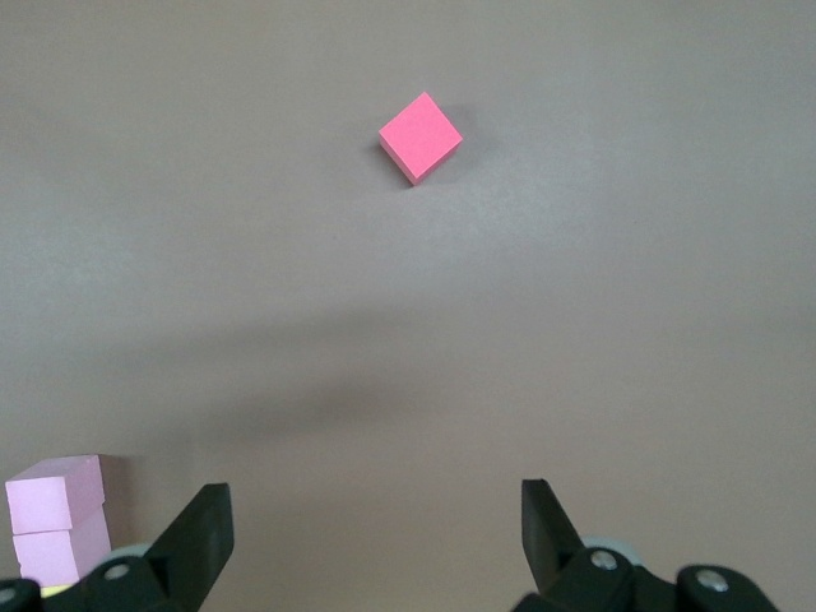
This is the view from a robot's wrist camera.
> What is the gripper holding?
Nothing, it's open and empty.
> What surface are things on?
They are on a plain, smooth greyish-beige surface.
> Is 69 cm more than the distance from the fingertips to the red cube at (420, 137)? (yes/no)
Yes
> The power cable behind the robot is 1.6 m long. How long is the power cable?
1.6 m
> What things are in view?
Pink block, stacked pale pink blocks, a bit of yellow, black gripper fingers.
